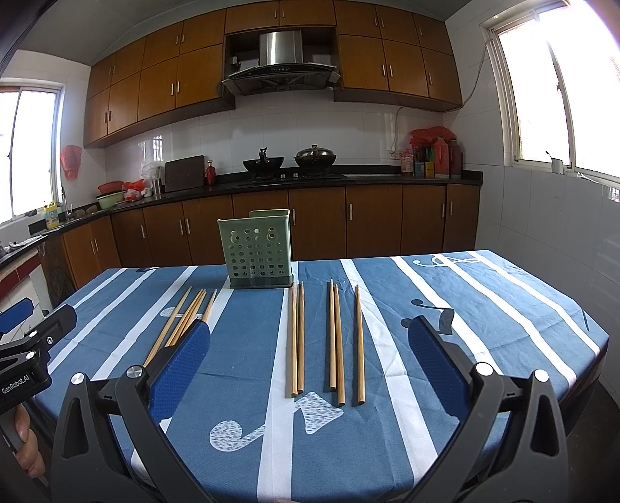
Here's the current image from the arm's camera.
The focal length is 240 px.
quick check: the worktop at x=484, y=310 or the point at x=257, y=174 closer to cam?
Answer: worktop at x=484, y=310
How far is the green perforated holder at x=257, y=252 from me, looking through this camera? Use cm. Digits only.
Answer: 44.7
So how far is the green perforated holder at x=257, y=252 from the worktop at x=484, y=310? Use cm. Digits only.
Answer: 43.8
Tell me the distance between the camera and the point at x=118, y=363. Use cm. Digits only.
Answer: 23.8
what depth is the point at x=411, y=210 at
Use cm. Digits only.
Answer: 161.9
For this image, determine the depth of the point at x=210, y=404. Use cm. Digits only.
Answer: 20.8
